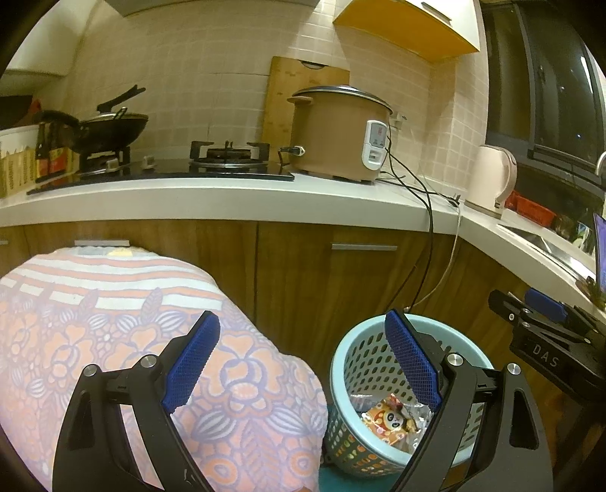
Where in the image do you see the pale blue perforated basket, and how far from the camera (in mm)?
(356,363), 357 mm

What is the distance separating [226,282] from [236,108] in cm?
69.2

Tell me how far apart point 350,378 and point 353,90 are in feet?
1.975

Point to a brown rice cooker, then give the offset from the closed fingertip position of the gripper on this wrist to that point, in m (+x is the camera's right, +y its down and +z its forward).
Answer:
(336, 132), offset (0.078, -0.308, 0.354)

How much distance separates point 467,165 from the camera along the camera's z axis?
0.835 m

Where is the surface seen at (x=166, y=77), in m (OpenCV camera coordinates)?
(-0.533, -0.676, 0.599)

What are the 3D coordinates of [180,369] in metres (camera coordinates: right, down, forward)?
(-0.046, 0.044, 0.070)

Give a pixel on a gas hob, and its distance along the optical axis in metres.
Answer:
(227,155), 0.537 metres

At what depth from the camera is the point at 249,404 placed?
155 millimetres

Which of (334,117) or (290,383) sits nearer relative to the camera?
(290,383)

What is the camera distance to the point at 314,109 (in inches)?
18.86

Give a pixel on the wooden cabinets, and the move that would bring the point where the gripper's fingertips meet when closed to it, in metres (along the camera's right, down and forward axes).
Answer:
(295, 273), offset (-0.014, 0.006, 0.300)

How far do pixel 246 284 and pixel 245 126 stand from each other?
65.4 cm

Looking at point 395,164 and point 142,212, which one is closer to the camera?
point 142,212

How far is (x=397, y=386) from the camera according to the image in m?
0.400

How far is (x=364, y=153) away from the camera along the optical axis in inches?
19.61

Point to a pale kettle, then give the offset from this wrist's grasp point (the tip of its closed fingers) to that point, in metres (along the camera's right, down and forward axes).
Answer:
[492, 178], offset (0.627, -0.275, 0.422)

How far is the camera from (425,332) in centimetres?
35.5

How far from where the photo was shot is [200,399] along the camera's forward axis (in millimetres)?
145

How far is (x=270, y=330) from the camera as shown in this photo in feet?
1.589

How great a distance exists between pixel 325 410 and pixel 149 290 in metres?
0.246

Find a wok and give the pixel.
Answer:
(109,128)

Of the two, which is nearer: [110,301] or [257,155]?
[110,301]
